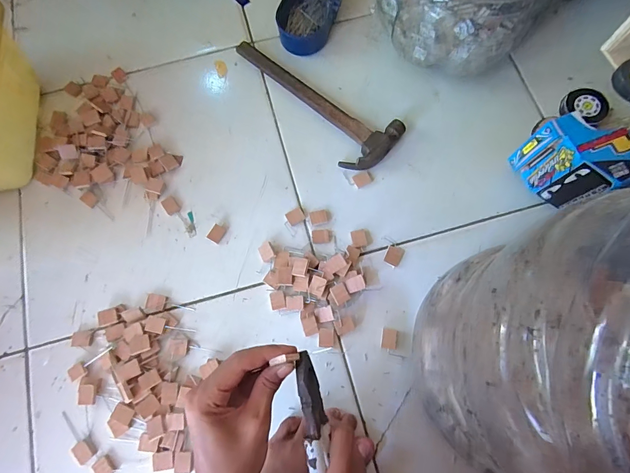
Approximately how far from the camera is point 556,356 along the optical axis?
0.574 ft

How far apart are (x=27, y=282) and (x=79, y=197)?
0.134 meters

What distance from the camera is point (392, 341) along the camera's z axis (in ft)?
1.504

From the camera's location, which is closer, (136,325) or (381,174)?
(136,325)

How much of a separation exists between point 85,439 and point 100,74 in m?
0.537

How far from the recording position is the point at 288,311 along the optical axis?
0.468 m

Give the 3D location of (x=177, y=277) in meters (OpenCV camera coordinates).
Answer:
(-0.191, 0.057, 0.493)

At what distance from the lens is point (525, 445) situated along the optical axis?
0.191 m

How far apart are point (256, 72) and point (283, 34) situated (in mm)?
78

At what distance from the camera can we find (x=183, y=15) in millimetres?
619

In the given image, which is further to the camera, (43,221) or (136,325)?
(43,221)

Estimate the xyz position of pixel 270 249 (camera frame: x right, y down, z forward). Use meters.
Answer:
(-0.061, 0.017, 0.490)

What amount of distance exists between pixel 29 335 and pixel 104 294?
4.16 inches

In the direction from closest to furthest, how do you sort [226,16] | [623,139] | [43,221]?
1. [623,139]
2. [43,221]
3. [226,16]

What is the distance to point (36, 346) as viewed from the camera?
0.468 m

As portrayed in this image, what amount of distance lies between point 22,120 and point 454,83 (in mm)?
649

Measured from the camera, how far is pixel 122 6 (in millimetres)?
627

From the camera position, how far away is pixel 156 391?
44.1 centimetres

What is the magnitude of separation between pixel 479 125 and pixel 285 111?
11.83 inches

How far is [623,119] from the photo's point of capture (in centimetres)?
43.8

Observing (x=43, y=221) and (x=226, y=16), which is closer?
(x=43, y=221)

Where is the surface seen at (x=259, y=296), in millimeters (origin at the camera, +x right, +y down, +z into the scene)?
(-75, 80, 478)

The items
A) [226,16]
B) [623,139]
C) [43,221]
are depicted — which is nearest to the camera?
[623,139]
